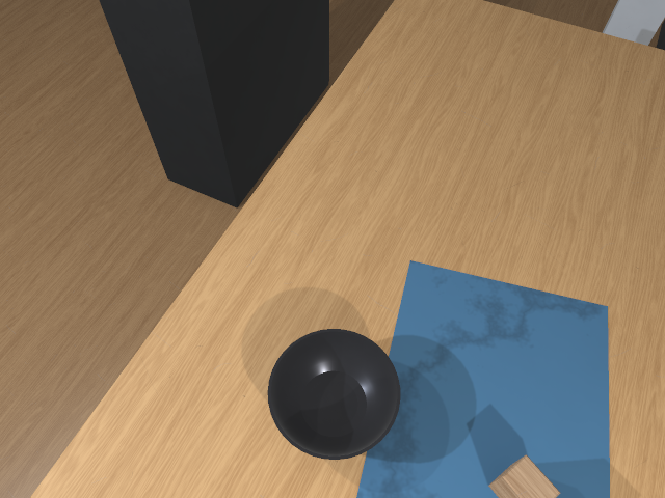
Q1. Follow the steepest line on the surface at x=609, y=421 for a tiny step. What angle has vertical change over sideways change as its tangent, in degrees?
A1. 3°

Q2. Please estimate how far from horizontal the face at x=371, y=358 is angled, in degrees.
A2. 64°

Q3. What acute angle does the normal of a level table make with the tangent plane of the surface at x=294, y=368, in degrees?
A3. 34°

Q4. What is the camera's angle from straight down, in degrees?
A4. 33°

